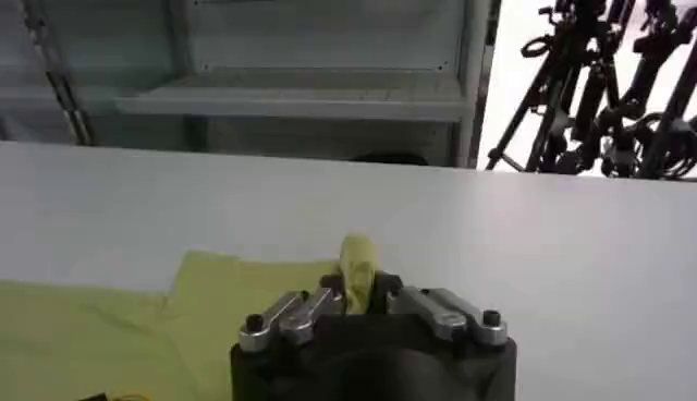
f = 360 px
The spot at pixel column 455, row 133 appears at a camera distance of 113.2 cm.
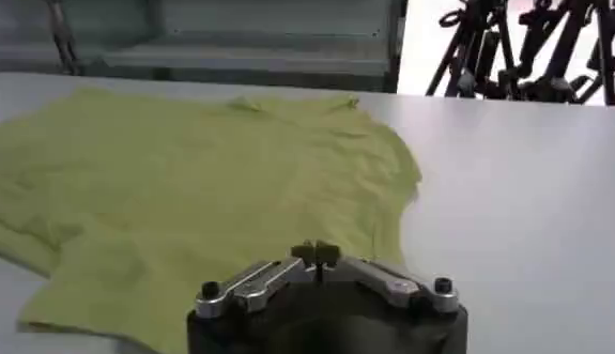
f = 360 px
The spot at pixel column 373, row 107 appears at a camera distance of 49.4 cm.
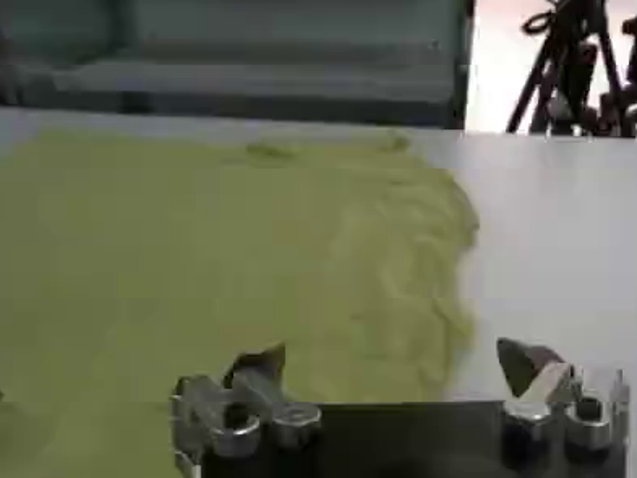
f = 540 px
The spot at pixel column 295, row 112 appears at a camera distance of 150.5 cm.
